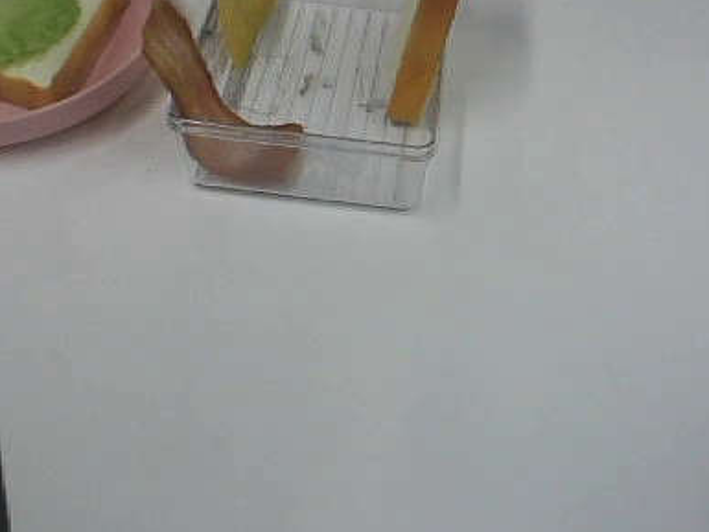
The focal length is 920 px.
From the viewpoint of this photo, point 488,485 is 38.3 cm away.
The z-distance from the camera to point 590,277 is 45.5 cm.
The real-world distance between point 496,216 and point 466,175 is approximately 3.2 cm.
